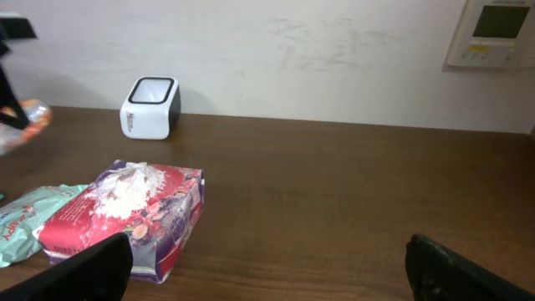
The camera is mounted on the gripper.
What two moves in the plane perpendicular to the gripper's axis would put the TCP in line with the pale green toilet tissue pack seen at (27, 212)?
It's 25.8 cm to the left and 11.1 cm down in the gripper's frame.
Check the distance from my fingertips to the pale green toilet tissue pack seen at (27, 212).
Close to 32.4 cm.
